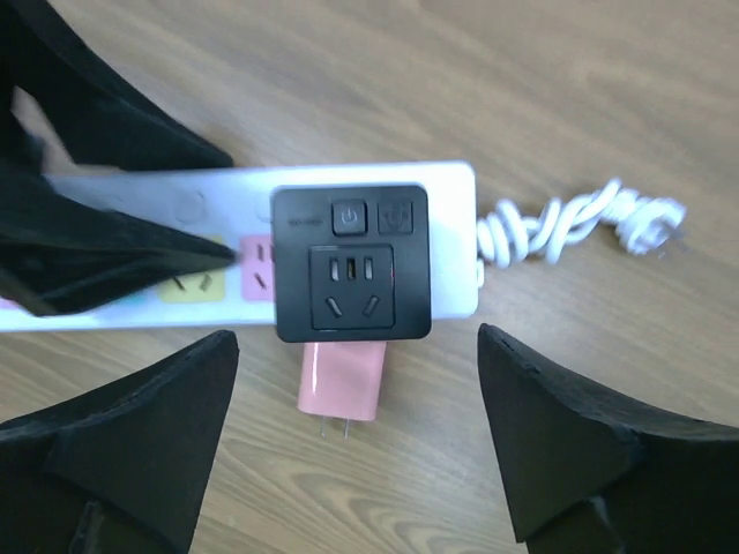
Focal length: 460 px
- To tow the white power strip further from the centre of the photo, which side of it should the rope be tied to, left or right?
- left
- If a reach ended at the white power strip instead of the black cube adapter, which way must the arm go to fix it, left or right?
- right
